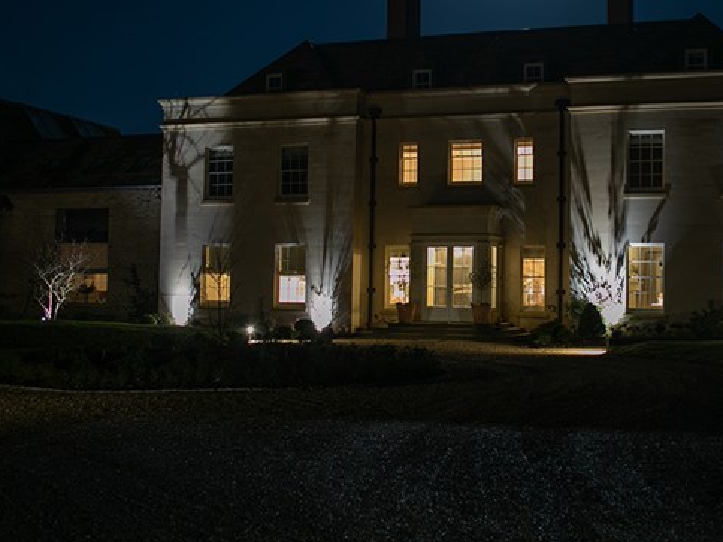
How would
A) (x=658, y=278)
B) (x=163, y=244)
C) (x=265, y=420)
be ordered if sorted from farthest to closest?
(x=163, y=244), (x=658, y=278), (x=265, y=420)

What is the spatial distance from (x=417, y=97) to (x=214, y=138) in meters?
6.64

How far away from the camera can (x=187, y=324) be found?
1141 inches

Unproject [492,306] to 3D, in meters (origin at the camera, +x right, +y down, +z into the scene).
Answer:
(3.68, 1.01, 26.31)

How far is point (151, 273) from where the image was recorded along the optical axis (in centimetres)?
3174

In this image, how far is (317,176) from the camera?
2852 cm

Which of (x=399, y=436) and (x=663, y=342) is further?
(x=663, y=342)

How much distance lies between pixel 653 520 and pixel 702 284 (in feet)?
64.4

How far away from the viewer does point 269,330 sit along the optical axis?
2498cm

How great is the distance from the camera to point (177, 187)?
98.9 ft

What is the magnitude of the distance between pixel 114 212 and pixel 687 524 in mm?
28544

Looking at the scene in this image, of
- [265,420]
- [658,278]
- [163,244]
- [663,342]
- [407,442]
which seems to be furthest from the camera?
[163,244]

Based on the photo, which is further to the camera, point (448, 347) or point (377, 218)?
point (377, 218)

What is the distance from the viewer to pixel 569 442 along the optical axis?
8.83m

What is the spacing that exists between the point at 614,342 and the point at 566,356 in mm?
4075

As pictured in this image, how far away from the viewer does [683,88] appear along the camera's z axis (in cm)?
2492

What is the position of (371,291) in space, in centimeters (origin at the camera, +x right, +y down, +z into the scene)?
(30, 62, 2822)

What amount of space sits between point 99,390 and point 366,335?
13675mm

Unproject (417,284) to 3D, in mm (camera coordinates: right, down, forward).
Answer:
(1634, 390, 27311)

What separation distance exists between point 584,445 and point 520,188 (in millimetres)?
18787

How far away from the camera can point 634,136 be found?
83.6 feet

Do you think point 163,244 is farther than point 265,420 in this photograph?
Yes

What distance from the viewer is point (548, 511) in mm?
6267
